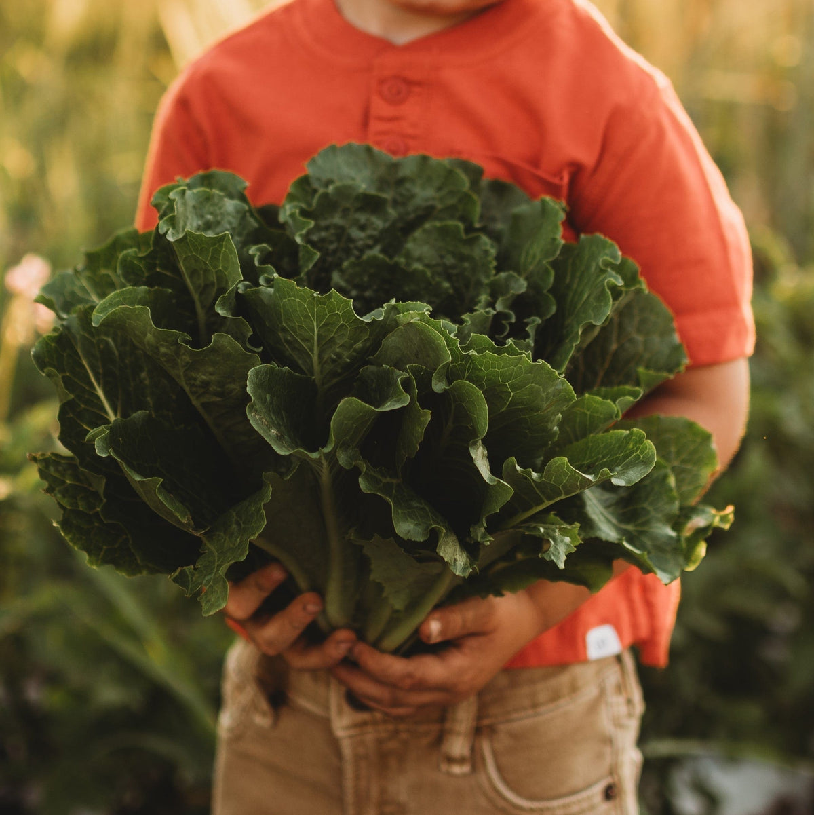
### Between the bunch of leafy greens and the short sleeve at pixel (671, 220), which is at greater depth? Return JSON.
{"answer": "short sleeve"}

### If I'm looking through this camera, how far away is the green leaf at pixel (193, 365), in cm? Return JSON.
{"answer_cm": 55.8}

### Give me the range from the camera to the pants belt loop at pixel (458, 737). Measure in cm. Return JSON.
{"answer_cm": 69.2}

